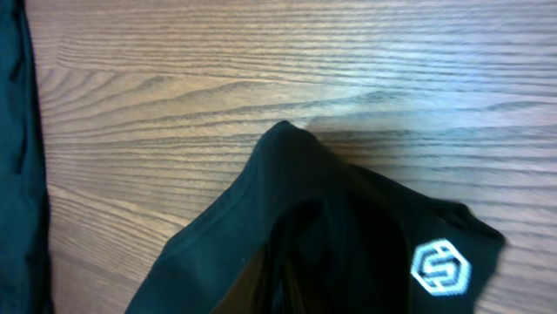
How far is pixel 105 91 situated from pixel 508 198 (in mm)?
325

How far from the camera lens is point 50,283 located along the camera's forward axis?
30.9 centimetres

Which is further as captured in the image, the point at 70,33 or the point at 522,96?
the point at 70,33

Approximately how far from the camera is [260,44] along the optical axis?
0.685ft

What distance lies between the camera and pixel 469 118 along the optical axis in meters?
0.17

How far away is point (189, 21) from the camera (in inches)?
9.02

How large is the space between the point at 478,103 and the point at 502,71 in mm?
21

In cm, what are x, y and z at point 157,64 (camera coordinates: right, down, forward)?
(-10.3, -7.8, 24.3)

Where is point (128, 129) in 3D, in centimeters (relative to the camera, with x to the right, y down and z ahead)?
(-13.6, -2.4, 25.8)

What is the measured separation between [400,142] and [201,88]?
0.509 ft

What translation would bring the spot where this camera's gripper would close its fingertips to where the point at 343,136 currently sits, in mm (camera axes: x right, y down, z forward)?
(46, -48, 97)

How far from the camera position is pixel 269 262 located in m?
0.08

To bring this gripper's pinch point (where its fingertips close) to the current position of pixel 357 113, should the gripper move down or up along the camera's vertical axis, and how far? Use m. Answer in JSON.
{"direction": "up", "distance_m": 0.063}

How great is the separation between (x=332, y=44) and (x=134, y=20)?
180 millimetres

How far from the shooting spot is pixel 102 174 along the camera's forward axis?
0.27 meters

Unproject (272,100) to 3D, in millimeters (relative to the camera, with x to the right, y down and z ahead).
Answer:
(-2, -40, 208)

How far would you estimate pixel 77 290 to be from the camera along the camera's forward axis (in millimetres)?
296

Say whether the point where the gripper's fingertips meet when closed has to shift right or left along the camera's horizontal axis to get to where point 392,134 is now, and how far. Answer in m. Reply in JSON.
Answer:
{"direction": "right", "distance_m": 0.075}

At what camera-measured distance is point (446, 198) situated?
17.3 cm

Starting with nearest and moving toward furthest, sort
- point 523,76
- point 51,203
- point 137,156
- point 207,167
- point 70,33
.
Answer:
point 523,76 < point 207,167 < point 137,156 < point 70,33 < point 51,203

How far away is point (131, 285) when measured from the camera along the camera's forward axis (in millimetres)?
269

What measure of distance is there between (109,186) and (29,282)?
151mm

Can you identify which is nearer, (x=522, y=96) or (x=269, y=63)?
(x=522, y=96)

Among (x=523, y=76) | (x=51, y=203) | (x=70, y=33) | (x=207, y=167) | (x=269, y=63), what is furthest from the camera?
(x=51, y=203)

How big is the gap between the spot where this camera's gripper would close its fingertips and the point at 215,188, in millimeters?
144

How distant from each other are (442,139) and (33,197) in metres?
0.38

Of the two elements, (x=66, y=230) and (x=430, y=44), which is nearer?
(x=430, y=44)
